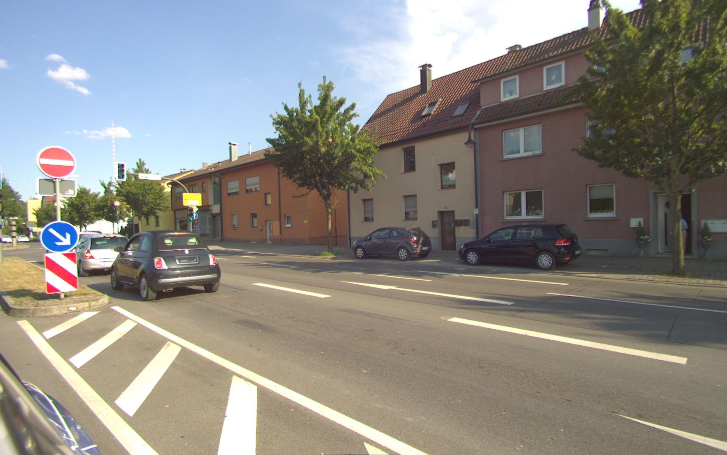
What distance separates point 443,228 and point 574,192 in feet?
21.0

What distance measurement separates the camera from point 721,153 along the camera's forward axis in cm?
1037

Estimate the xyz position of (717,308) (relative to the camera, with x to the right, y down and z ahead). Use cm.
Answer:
(640, 142, 672)

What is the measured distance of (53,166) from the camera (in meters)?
7.39

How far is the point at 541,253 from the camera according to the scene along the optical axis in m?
12.5

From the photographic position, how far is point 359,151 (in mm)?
18203

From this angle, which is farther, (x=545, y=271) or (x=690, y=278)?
(x=545, y=271)

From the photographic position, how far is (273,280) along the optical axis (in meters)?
11.2

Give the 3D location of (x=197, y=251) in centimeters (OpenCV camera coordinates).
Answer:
(-365, 56, 856)

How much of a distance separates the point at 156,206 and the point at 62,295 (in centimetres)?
3652

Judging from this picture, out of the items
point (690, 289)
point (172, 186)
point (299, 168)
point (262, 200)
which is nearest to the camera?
point (690, 289)

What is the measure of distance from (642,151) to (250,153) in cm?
3874

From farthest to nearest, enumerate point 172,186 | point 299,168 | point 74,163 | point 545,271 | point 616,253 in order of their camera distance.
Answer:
point 172,186 → point 299,168 → point 616,253 → point 545,271 → point 74,163

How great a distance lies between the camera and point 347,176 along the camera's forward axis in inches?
761

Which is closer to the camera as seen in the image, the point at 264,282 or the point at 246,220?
the point at 264,282

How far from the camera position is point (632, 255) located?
13.9 metres

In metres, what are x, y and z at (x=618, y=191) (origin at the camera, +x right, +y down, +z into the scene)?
(9.74, -1.27, 14.13)

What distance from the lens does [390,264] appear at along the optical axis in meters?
15.5

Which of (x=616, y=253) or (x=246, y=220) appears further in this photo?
(x=246, y=220)

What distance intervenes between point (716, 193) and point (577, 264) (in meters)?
4.76

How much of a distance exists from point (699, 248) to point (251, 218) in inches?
1192

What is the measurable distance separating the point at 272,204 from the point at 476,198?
734 inches

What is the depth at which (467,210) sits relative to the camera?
18.6 meters
